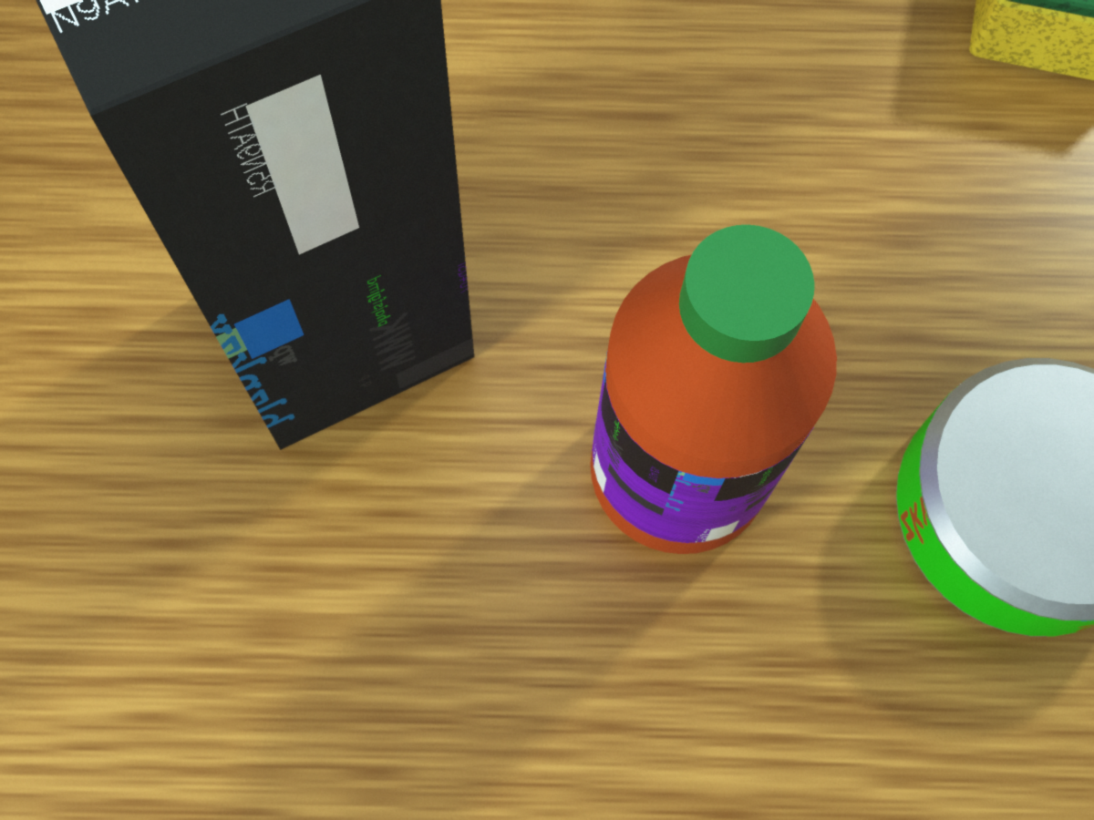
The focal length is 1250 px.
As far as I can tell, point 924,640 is 40cm from the camera.
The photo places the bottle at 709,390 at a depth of 31cm.
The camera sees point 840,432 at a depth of 42cm.
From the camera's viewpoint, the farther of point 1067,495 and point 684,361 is point 1067,495.
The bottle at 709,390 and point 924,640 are 15cm apart.
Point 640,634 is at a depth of 40cm.
